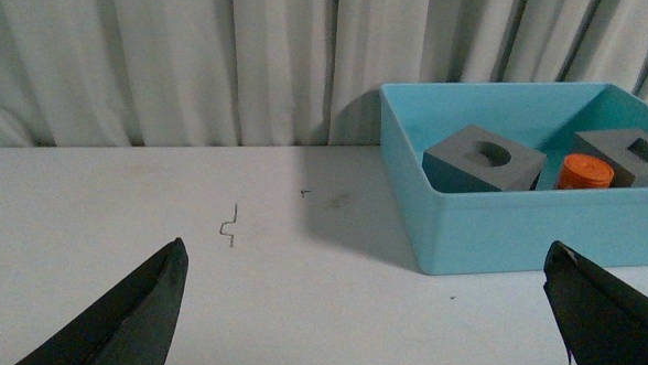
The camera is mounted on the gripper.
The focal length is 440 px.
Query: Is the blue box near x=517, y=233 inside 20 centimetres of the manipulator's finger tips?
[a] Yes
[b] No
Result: [b] No
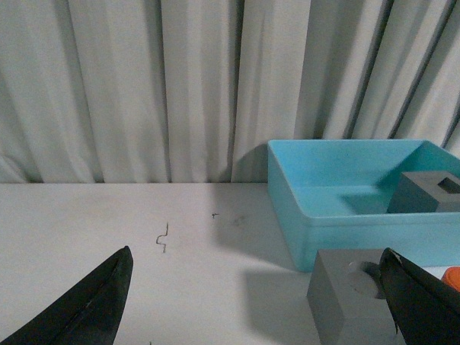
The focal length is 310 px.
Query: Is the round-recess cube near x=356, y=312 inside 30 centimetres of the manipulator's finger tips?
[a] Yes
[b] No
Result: [a] Yes
